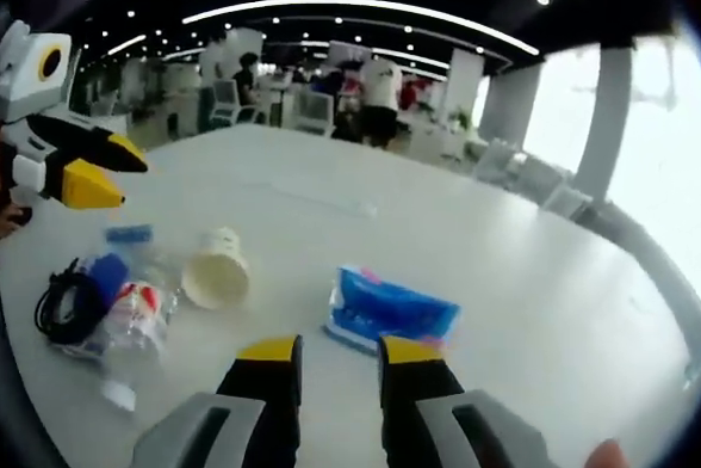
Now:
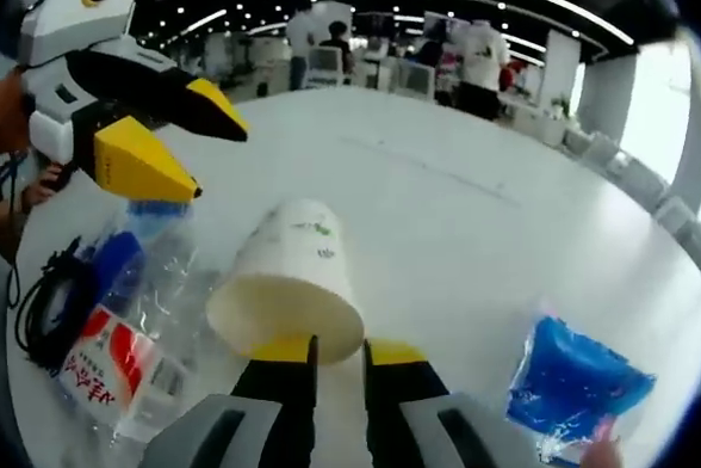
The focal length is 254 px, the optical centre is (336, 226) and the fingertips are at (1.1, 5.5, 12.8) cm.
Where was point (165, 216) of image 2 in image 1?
[134, 241]
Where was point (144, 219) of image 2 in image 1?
[119, 244]
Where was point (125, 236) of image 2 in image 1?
[111, 257]
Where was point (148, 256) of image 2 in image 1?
[130, 267]
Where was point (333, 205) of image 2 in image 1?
[235, 229]
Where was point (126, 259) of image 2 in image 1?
[117, 272]
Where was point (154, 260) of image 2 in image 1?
[135, 269]
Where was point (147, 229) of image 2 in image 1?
[124, 251]
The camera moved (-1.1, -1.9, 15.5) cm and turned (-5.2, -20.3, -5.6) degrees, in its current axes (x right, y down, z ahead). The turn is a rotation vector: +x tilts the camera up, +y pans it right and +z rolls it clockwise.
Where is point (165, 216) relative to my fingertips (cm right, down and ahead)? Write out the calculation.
Match in image 1: (134, 241)
Lens distortion: too large to triangulate
Depth ≈ 19.5 cm
Right of the camera ≈ -15.9 cm
Down from the camera ≈ -0.9 cm
Offset = (right, down, depth) - fingertips = (-15.9, -0.9, 19.5) - (1.1, 5.5, 12.8) = (-17.0, -6.4, 6.7) cm
Between the fingers? no
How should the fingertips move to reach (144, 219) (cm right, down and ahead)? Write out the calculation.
Match in image 1: (119, 244)
Lens distortion: too large to triangulate
Depth ≈ 19.6 cm
Right of the camera ≈ -18.8 cm
Down from the camera ≈ -0.7 cm
Offset = (right, down, depth) - fingertips = (-18.8, -0.7, 19.6) - (1.1, 5.5, 12.8) = (-19.9, -6.2, 6.8) cm
Between the fingers? no
